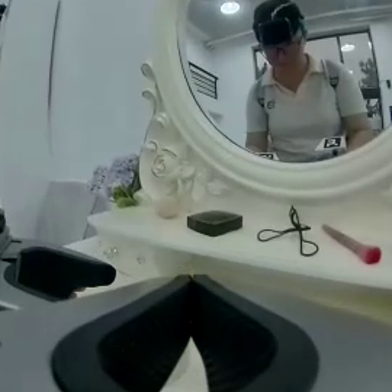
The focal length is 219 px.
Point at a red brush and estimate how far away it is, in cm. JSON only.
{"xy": [352, 246], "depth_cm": 20.1}
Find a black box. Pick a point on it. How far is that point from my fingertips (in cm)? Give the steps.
Where the fingertips would meet: pixel (175, 275), depth ≈ 10.7 cm
Black box: pixel (216, 223), depth ≈ 29.4 cm
Forward = object depth − fingertip depth = 29.4 − 10.7 = 18.7 cm
Right of the fingertips ≈ 4.5 cm
Down from the fingertips ≈ 1.7 cm
Straight-line distance = √(forward² + right² + down²) = √(18.7² + 4.5² + 1.7²) = 19.3 cm
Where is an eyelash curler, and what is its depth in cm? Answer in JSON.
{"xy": [297, 227], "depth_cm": 27.2}
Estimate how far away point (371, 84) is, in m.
0.252
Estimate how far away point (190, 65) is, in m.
0.405
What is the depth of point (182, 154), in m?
0.404
